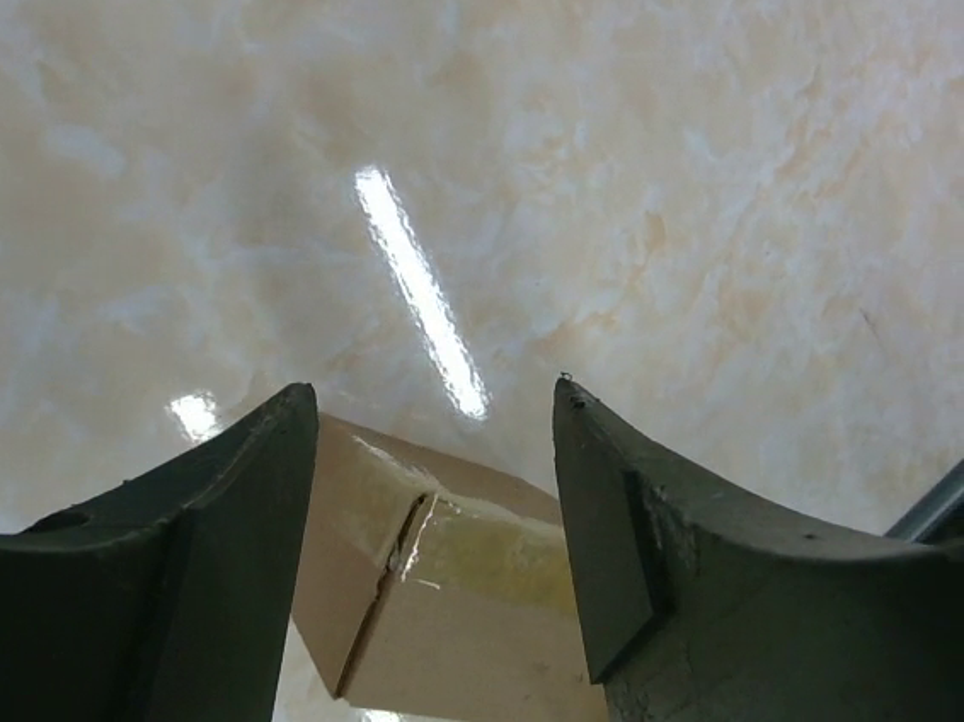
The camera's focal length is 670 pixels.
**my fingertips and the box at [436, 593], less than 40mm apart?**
No

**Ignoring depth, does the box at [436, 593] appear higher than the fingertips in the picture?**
No

